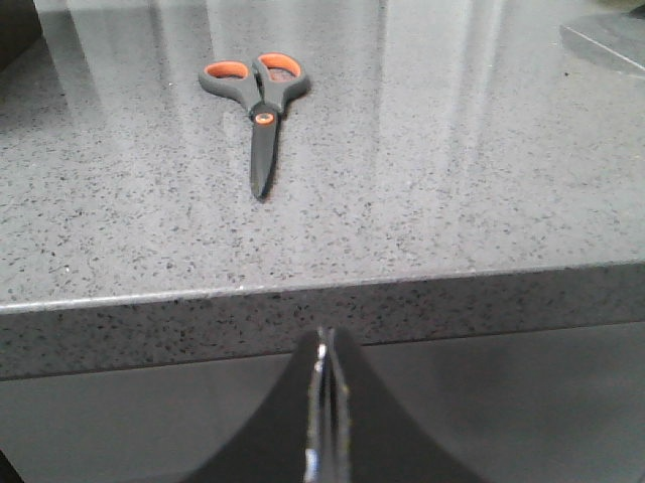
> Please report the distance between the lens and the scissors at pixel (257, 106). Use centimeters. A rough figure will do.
33
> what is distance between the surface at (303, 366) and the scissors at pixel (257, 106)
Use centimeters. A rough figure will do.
26
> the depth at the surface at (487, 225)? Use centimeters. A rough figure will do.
23
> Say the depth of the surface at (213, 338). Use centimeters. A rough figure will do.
21
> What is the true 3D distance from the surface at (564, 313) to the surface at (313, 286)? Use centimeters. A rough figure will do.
11
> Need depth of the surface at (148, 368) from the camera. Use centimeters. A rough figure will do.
21
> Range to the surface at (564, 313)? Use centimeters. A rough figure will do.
22
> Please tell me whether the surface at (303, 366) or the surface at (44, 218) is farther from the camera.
surface at (44, 218)
